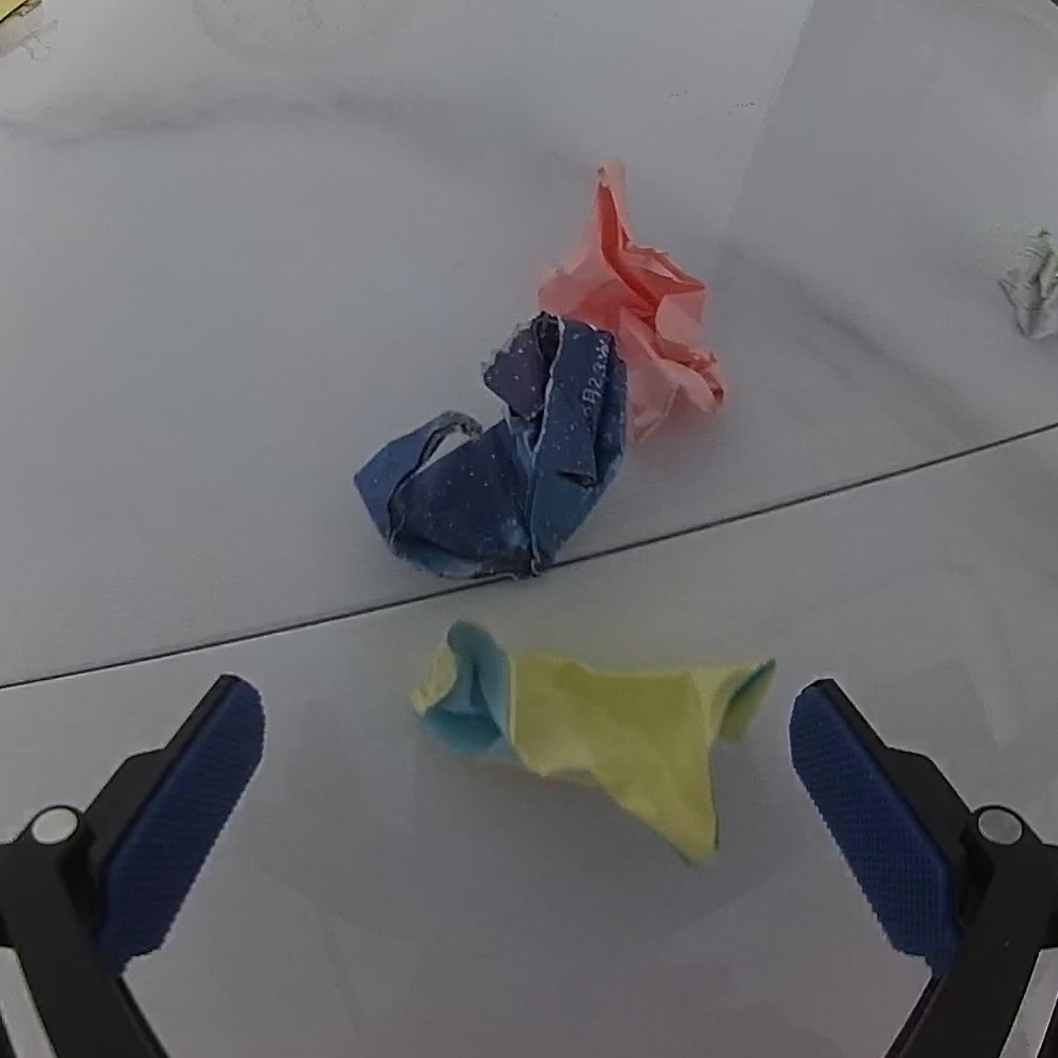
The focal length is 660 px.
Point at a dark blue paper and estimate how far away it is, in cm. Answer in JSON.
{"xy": [486, 508], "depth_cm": 10.7}
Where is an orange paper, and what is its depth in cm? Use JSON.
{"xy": [618, 286], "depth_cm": 12.9}
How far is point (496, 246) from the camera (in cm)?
15.1
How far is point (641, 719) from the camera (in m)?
0.094
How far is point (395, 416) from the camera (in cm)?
13.4
